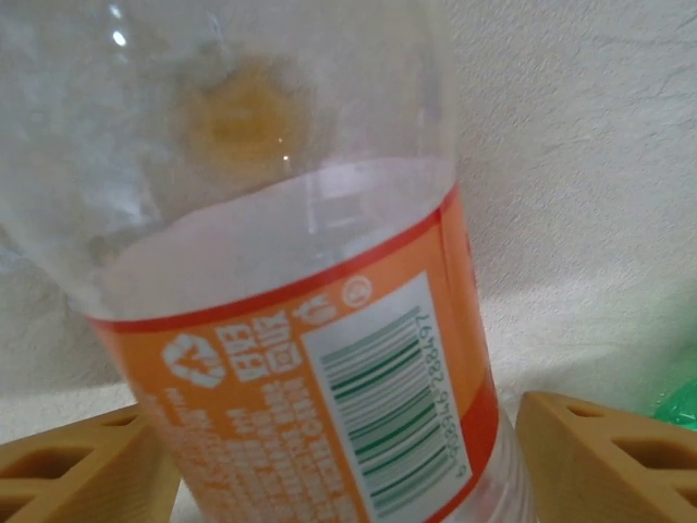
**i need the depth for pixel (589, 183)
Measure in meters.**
0.111 m, roughly.

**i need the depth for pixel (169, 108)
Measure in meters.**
0.088 m, roughly.

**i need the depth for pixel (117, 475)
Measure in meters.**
0.071 m, roughly.

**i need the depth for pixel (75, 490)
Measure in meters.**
0.061 m, roughly.

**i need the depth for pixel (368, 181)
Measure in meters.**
0.099 m, roughly.

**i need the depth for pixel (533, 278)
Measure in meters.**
0.117 m, roughly.

